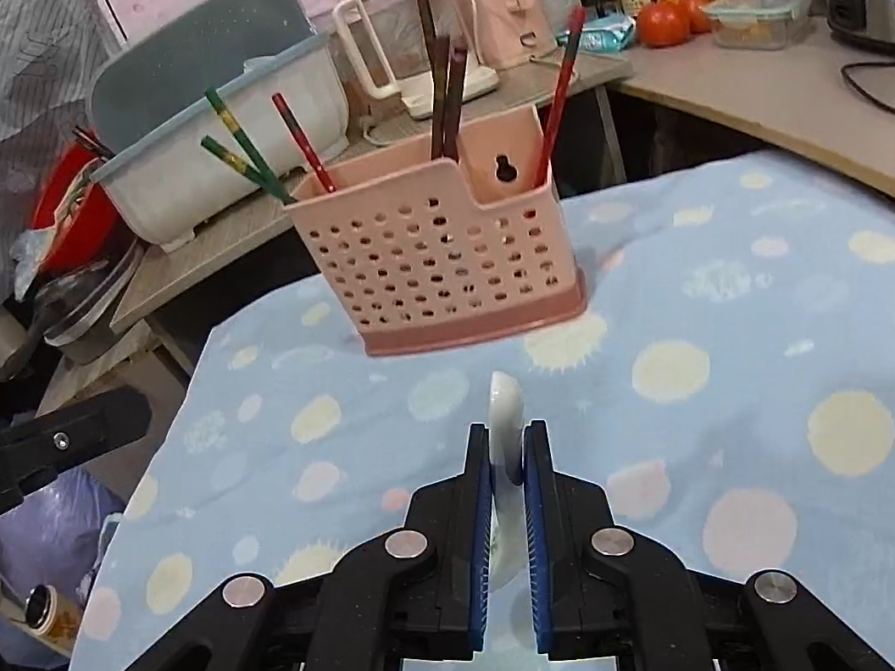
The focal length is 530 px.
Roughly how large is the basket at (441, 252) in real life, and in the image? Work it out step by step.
Real size ≈ 16.0 cm
Edges: (406, 139), (464, 343)
Apparent size = √((464 - 406)² + (343 - 139)²) = 212 px
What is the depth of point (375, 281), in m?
0.38
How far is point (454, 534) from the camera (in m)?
0.08
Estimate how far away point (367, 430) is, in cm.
35.7
